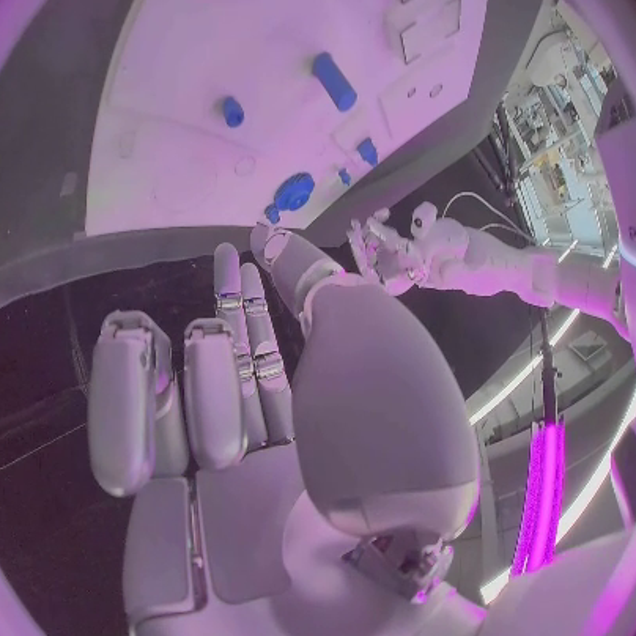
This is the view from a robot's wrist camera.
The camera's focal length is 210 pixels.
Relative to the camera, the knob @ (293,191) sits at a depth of twenty-seven centimetres.
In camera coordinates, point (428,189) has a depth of sixty-five centimetres.
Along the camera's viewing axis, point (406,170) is forty-six centimetres out.
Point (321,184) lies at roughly thirty-three centimetres from the camera.
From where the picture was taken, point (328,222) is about fifty-two centimetres away.
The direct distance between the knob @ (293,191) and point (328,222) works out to twenty-seven centimetres.
